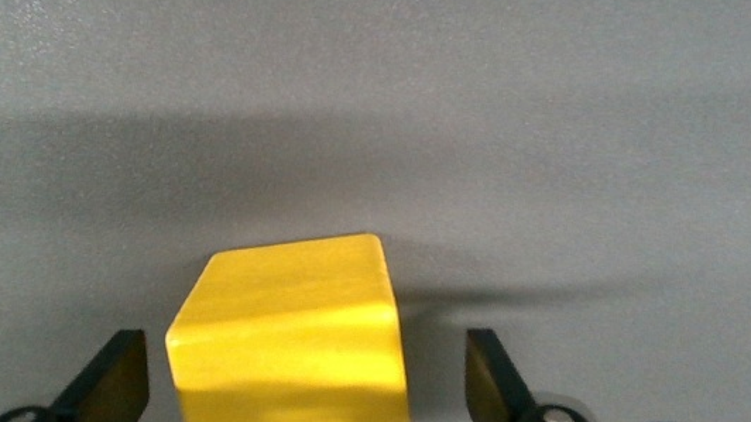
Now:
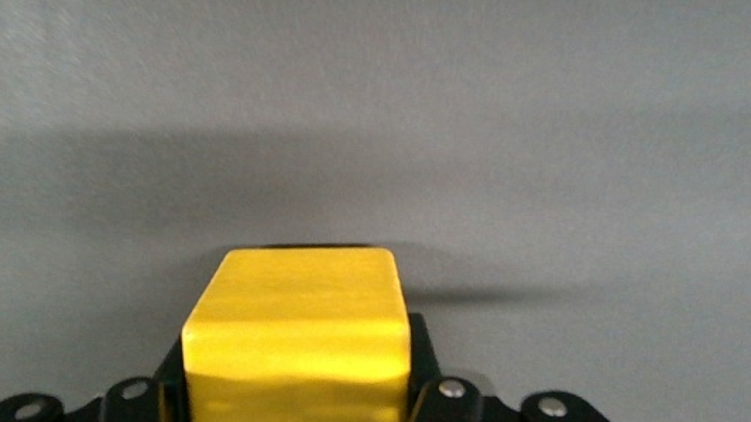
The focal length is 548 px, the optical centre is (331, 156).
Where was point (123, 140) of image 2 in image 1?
[97, 125]
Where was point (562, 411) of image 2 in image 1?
on the gripper
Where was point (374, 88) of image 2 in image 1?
[367, 68]
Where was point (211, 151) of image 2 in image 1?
[191, 137]
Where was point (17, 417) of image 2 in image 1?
on the gripper
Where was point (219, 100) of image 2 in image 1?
[200, 82]
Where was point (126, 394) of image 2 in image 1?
on the gripper
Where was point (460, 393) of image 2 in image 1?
on the gripper
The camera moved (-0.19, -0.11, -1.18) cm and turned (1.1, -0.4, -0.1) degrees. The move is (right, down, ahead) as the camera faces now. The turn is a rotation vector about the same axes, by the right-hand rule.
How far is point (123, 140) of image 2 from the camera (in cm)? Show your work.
Same point in image 1: (97, 125)
Lens distortion: small
Without the rotation = (97, 125) rotated by (-1.1, 0.4, 0.1) degrees = (102, 135)
Shift in x = 102 - 123 = -21 px
Pixels from centre = 102 - 331 = -229 px
Depth = (focal length * move right - pixels from centre * move ahead) / shift = (548 * (-0.19) - (-229) * (-1.18)) / (-21) = (-104.12 - 270.22) / (-21) = -374.34 / (-21) = 17.8 cm
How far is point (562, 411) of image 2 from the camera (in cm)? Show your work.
Same point in image 1: it moves with the camera, so can't triangulate
Estimated depth ≈ 10.4 cm
